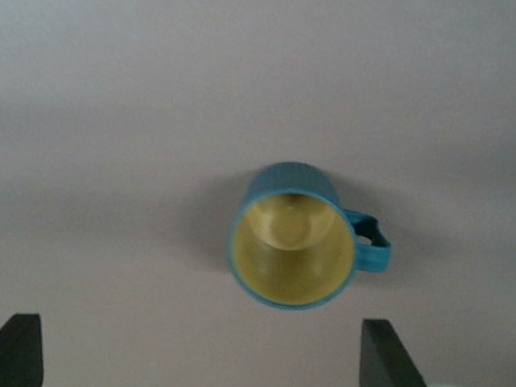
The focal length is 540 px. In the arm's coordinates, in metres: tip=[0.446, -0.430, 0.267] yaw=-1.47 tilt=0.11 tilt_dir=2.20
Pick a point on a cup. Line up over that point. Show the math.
Cup: pixel (298, 247)
Going straight down, the gripper lands at: (250, 188)
Gap right in the picture ≈ 0.034 m
Gap up in the picture ≈ -0.056 m
Picture right, in the arm's axes = (cos(yaw), sin(yaw)) = (cos(-1.47), sin(-1.47)) = (0.101, -0.995)
Picture up, in the arm's axes = (-sin(yaw), cos(yaw)) = (0.995, 0.101)
Move = gap right × picture right + gap up × picture up = 0.034 × (0.101, -0.995) + (-0.056) × (0.995, 0.101) = (-0.052, -0.039) m
Target = tip + move = (0.446, -0.430) + (-0.052, -0.039) = (0.394, -0.469) m
Length of the move = √((-0.052)² + (-0.039)²) = 0.065 m
Lined up before moving (within 0.02 m)? 0.065 ≥ 0.02, so no
